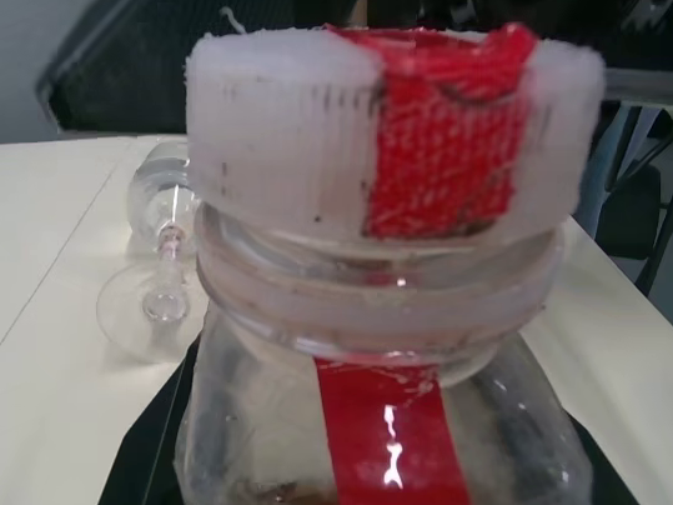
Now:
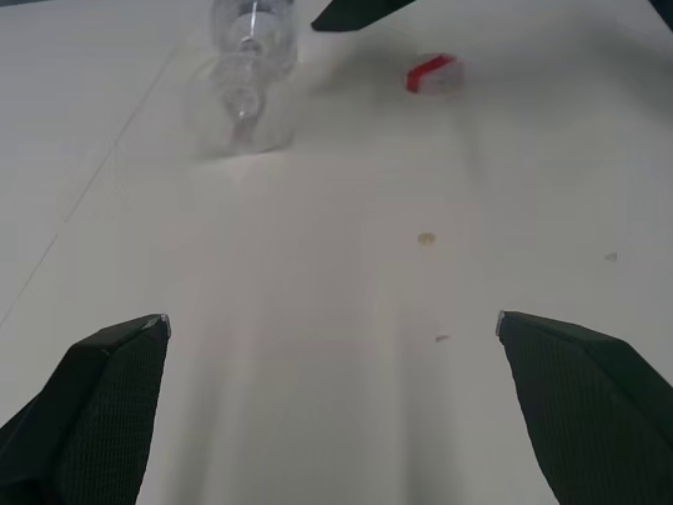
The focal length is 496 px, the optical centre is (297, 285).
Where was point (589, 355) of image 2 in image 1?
on the gripper
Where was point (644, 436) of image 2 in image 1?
on the gripper
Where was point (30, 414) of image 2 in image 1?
on the gripper
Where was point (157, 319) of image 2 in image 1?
on the gripper
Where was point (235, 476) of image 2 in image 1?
out of view
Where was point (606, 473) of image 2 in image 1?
on the gripper
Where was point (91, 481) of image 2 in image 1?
on the gripper
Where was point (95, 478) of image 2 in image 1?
on the gripper
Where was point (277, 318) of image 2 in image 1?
out of view
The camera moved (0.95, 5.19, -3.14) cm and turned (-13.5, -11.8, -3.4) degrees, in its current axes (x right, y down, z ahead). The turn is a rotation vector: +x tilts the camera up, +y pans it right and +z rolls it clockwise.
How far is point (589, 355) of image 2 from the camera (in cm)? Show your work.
Same point in image 1: it moves with the camera, so can't triangulate
Estimated depth ≈ 7.3 cm
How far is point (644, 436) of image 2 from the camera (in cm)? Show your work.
Same point in image 1: it moves with the camera, so can't triangulate
Estimated depth ≈ 6.2 cm
